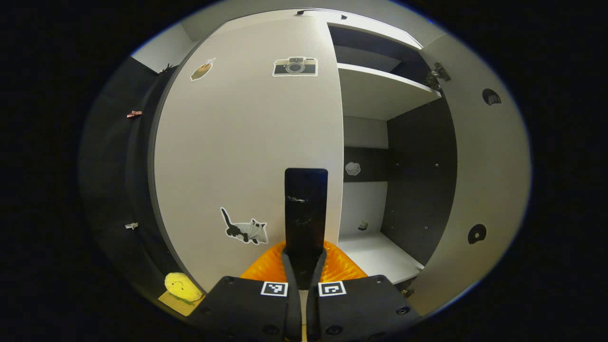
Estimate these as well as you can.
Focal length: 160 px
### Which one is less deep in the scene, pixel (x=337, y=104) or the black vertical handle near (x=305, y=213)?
The black vertical handle near (x=305, y=213)

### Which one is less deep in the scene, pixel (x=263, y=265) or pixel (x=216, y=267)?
Pixel (x=263, y=265)

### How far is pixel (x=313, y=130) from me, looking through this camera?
5.4in

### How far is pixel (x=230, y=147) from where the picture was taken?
5.5in

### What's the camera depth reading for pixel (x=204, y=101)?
5.3in

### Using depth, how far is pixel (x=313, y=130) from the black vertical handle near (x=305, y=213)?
3.4in

